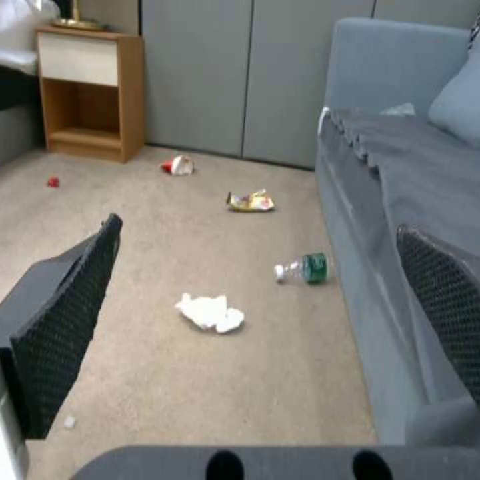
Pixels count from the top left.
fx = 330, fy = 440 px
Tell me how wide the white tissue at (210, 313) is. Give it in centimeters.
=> approximately 7.6cm
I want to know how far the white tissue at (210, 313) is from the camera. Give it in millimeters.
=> approximately 747mm
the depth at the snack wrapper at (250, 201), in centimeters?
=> approximately 126.6cm
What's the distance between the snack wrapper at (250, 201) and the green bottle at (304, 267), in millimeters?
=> approximately 433mm
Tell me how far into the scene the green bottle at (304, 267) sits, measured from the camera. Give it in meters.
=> approximately 0.891m
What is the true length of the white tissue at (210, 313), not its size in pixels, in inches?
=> approximately 5.8in
